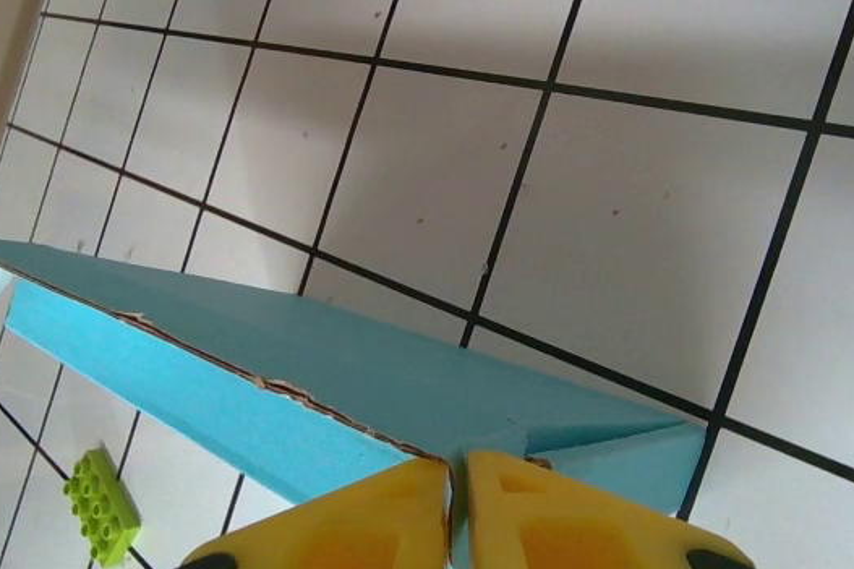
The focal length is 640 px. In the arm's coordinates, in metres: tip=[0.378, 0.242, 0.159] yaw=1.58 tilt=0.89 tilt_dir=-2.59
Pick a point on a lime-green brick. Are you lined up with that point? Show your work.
Lime-green brick: pixel (99, 504)
Spot straight below the gripper: (610, 461)
Gap right in the picture ~ -0.329 m
Gap up in the picture ~ -0.033 m
Picture right, in the arm's axes = (cos(yaw), sin(yaw)) = (cos(1.58), sin(1.58)) = (-0.009, 1.000)
Picture up, in the arm's axes = (-sin(yaw), cos(yaw)) = (-1.000, -0.009)
Move = gap right * picture right + gap up * picture up = -0.329 * (-0.009, 1.000) + (-0.033) * (-1.000, -0.009) = (0.036, -0.329) m
Goal = tip + move = (0.378, 0.242) + (0.036, -0.329) = (0.414, -0.087) m
Distance to move = sqrt(0.036**2 + (-0.329)**2) = 0.331 m
Lined up (within 0.02 m)? 0.331 >= 0.02, so no
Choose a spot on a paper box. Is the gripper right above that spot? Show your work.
Paper box: pixel (345, 383)
Spot straight below the gripper: (610, 461)
Gap right in the picture ~ -0.029 m
Gap up in the picture ~ 0.017 m
Picture right, in the arm's axes = (cos(yaw), sin(yaw)) = (cos(1.58), sin(1.58)) = (-0.009, 1.000)
Picture up, in the arm's axes = (-sin(yaw), cos(yaw)) = (-1.000, -0.009)
Move = gap right * picture right + gap up * picture up = -0.029 * (-0.009, 1.000) + 0.017 * (-1.000, -0.009) = (-0.017, -0.029) m
Goal = tip + move = (0.378, 0.242) + (-0.017, -0.029) = (0.361, 0.213) m
Distance to move = sqrt((-0.017)**2 + (-0.029)**2) = 0.034 m
Lined up (within 0.02 m)? 0.034 >= 0.02, so no
